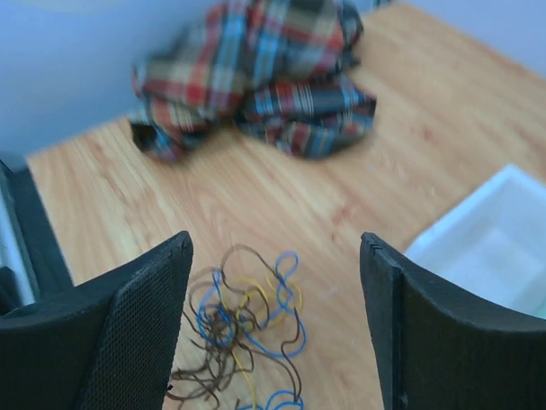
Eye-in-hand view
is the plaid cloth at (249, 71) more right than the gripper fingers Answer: No.
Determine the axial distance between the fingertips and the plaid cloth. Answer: 327 mm forward.
